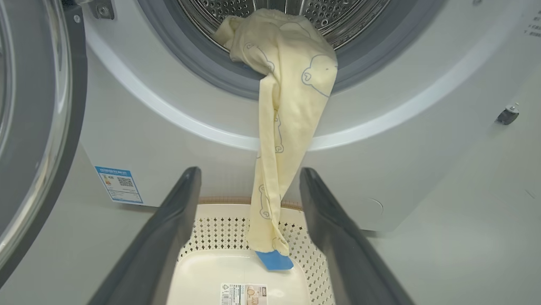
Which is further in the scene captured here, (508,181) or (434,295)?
(508,181)

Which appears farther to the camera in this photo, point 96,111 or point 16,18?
point 96,111

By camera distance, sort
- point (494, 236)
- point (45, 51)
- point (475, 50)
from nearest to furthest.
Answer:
point (45, 51), point (475, 50), point (494, 236)

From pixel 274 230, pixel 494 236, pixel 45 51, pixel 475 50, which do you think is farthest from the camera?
pixel 494 236

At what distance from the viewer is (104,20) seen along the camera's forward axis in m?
0.267

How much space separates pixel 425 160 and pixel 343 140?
130 mm

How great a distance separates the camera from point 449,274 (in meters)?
0.533

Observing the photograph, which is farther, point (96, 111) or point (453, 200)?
point (453, 200)

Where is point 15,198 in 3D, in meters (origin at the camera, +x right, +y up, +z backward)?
(-0.172, -0.032, -0.155)

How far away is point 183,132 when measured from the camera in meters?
0.365

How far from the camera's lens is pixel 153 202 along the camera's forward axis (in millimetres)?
503

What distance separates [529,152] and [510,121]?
139 mm

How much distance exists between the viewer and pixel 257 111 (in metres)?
0.362

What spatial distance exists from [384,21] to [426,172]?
24.6cm

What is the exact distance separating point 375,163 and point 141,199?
0.432m

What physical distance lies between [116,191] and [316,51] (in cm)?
44.4

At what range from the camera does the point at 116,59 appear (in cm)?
29.8

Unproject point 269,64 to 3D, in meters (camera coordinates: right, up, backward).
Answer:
(-0.001, 0.112, -0.321)

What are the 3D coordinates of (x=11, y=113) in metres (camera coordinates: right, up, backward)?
(-0.200, 0.030, -0.174)

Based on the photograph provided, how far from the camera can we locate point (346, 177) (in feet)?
1.406

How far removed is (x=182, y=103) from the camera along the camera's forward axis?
35.1 cm

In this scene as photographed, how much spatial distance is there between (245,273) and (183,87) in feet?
1.115

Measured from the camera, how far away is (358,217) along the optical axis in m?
0.517
